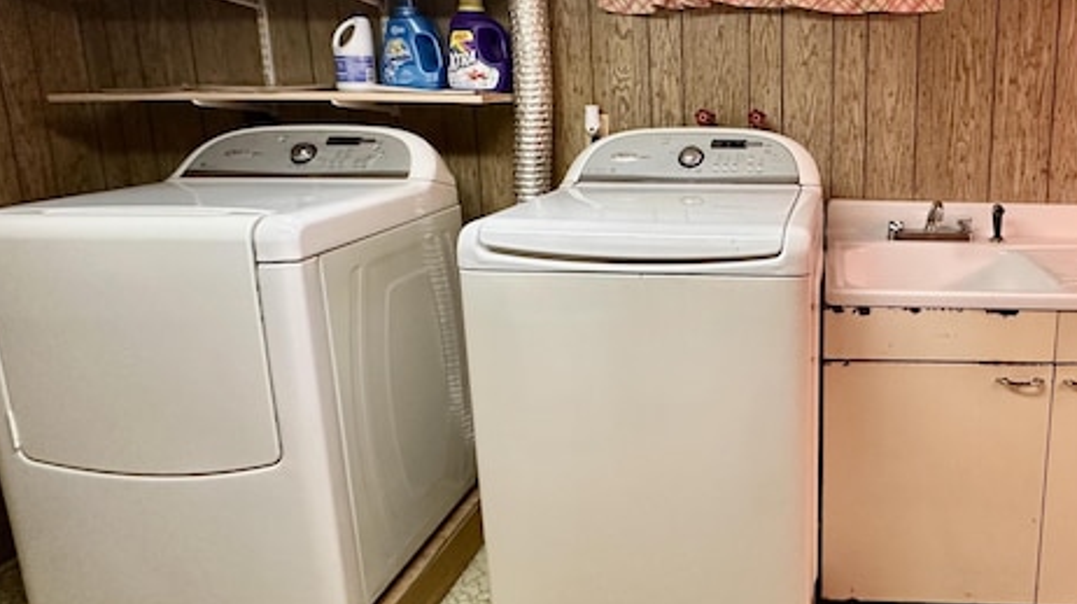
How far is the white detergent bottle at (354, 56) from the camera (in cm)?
225.8
